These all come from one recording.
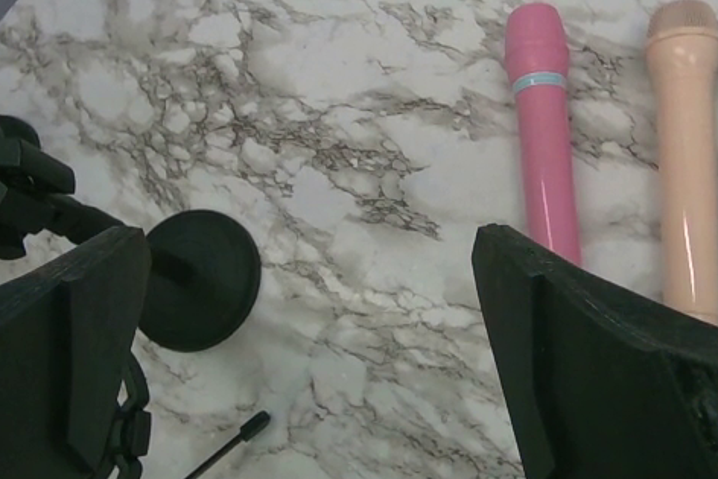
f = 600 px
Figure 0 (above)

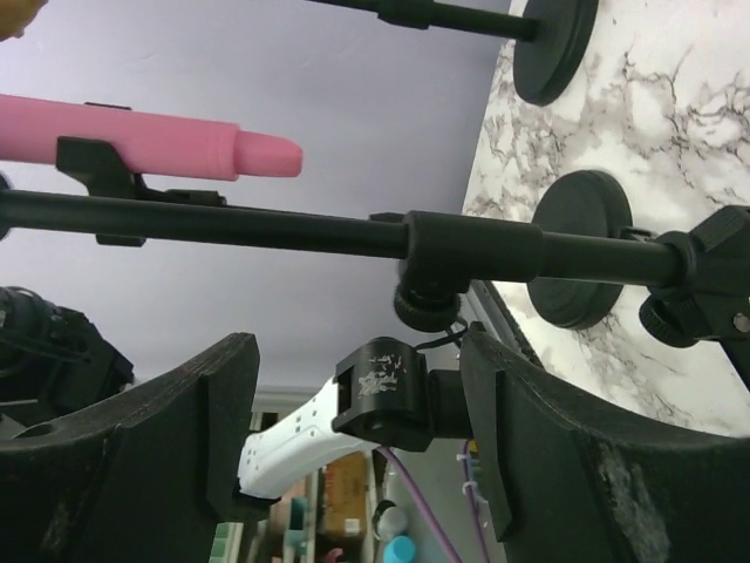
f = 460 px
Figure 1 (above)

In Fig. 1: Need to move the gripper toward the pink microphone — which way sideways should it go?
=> left
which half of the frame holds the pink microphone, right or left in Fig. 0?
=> right
